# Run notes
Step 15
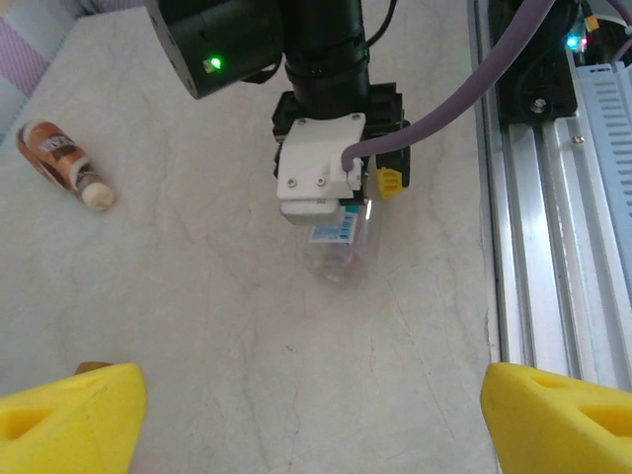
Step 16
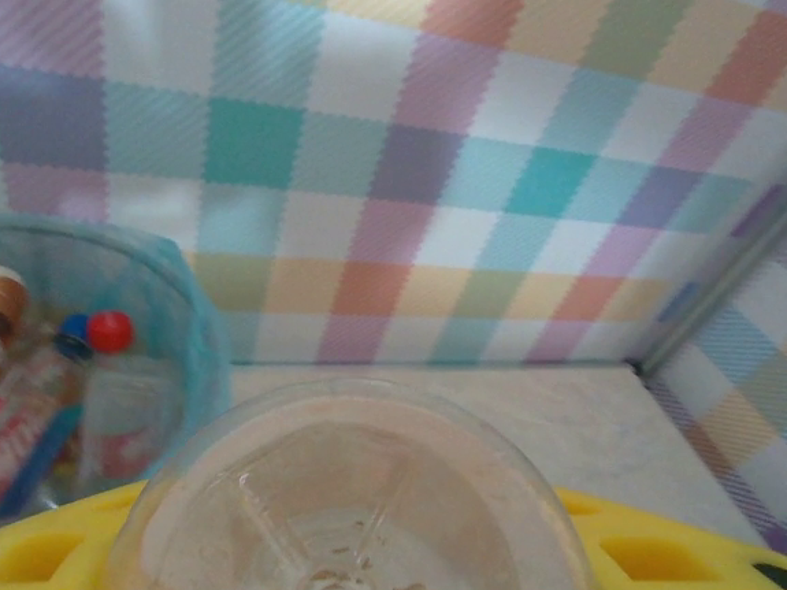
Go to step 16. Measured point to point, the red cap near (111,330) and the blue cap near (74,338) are 3.2 centimeters apart.
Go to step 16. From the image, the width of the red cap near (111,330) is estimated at 3.2 centimeters.
